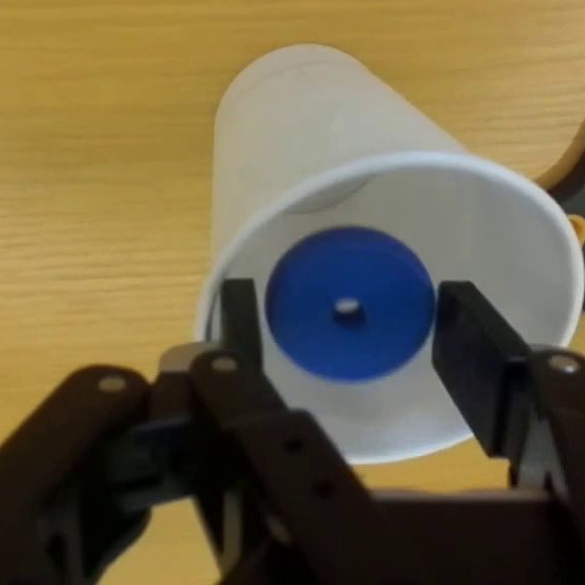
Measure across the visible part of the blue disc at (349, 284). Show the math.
Real size ≈ 3.7 cm
Edge pixels: (349, 227), (349, 382)
Apparent size = 382 - 227 = 155 px
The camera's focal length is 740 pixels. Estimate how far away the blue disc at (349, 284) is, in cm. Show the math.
Distance = focal length * real size / apparent size = 740 * 3.7 / 155 = 17.7 cm
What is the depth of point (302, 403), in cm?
18.7
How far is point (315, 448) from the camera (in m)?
0.096
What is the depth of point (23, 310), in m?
0.287
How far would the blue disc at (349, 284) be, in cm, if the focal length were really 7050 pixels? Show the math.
Distance = focal length * real size / apparent size = 7050 * 3.7 / 155 = 168.3 cm
